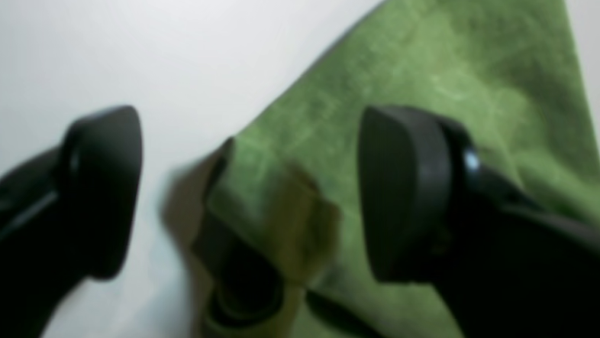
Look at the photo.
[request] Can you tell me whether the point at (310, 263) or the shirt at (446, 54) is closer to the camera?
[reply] the point at (310, 263)
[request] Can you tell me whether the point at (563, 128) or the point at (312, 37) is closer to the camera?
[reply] the point at (312, 37)
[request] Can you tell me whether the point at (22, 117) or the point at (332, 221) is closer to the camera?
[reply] the point at (22, 117)
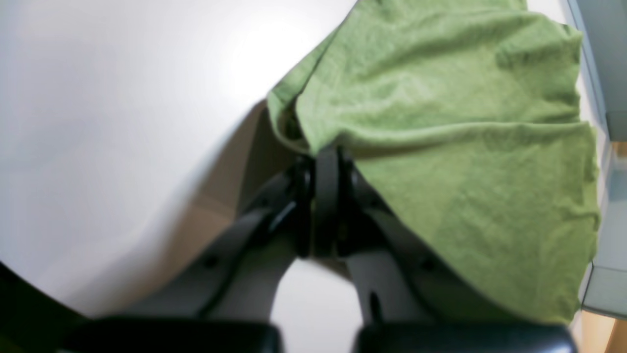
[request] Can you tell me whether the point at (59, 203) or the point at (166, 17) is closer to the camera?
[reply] the point at (59, 203)
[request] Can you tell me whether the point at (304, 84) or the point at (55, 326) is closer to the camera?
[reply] the point at (55, 326)
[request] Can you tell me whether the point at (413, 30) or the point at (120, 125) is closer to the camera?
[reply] the point at (120, 125)
